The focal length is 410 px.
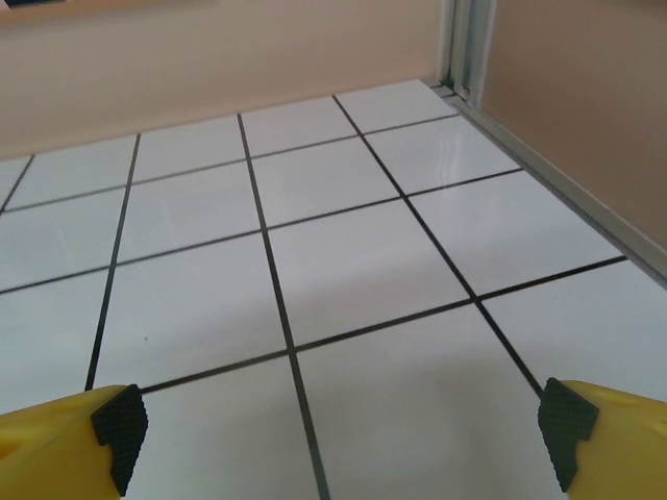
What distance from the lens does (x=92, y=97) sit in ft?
1.340

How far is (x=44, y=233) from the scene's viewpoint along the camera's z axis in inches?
11.74

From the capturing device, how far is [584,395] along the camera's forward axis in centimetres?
7.9

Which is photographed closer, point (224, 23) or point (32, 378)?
point (32, 378)

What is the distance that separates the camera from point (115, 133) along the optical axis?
43.5cm

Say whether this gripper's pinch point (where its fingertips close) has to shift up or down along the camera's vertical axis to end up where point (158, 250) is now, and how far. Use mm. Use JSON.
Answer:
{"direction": "up", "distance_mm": 37}

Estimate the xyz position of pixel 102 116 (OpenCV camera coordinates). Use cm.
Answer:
(-23.8, -14.3, 42.1)

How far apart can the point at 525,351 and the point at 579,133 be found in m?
0.216

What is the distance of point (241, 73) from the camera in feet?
1.410

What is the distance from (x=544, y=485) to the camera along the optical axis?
151mm

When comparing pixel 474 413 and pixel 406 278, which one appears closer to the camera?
pixel 474 413

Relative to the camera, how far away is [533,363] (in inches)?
7.42

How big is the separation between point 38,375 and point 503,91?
17.51 inches

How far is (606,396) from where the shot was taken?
0.078 metres

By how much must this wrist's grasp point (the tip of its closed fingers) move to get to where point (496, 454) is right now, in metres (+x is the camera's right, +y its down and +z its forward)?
(0.062, 0.045, 0.068)

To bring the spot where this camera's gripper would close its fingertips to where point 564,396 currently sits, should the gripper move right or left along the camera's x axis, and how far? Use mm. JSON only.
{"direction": "right", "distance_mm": 46}

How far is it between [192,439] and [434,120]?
0.318 m

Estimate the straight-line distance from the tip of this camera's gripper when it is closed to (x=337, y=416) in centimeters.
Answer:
9.3

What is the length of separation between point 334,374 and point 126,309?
129mm

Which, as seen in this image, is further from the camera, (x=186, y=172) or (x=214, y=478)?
(x=186, y=172)

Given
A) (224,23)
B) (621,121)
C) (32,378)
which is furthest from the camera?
(224,23)

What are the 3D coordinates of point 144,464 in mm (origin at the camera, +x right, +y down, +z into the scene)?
(-79, 88, 171)

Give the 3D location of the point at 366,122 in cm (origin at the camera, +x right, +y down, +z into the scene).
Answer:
(3.1, -12.2, 37.8)

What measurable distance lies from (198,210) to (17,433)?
243 millimetres

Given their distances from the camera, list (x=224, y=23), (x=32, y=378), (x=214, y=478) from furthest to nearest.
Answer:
(x=224, y=23) > (x=32, y=378) > (x=214, y=478)

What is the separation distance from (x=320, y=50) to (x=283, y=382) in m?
0.367

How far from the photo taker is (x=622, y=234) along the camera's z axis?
24.2 centimetres
